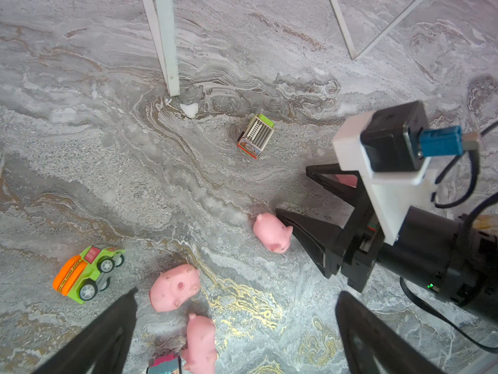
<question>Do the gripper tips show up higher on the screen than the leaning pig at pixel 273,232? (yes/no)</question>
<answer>No.</answer>
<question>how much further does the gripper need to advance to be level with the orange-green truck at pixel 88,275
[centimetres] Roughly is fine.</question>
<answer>Looks like 6 cm.</answer>
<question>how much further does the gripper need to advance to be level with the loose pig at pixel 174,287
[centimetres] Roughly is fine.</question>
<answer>Looks like 7 cm.</answer>
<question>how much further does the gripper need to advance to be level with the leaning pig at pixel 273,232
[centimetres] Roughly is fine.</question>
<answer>Looks like 11 cm.</answer>
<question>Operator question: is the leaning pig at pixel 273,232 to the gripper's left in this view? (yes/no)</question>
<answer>No.</answer>
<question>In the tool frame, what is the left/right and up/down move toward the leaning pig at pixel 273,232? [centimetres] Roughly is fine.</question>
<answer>The in-plane displacement from the gripper axis to the leaning pig at pixel 273,232 amounts to 4 cm to the right and 5 cm down.</answer>
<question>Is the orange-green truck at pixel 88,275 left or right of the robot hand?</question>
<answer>That's left.</answer>
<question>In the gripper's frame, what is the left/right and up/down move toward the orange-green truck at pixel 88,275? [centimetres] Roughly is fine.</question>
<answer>To center the orange-green truck at pixel 88,275 on the tool axis, the gripper moves 13 cm to the left and 6 cm down.</answer>
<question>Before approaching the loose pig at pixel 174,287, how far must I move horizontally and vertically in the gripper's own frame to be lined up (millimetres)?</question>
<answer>To center the loose pig at pixel 174,287 on the tool axis, the gripper moves 56 mm to the left and 77 mm down.</answer>
